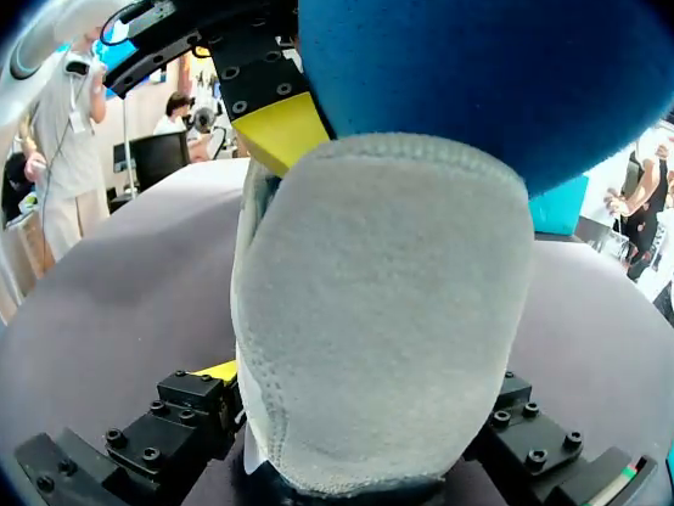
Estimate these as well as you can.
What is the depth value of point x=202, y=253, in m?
0.238 meters
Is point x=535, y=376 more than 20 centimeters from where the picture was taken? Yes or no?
no
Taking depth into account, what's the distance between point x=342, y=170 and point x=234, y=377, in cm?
7.8 centimeters
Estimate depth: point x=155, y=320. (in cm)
15.2 centimeters
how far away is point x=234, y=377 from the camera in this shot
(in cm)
7.9 centimeters
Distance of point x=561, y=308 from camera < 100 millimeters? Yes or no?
no
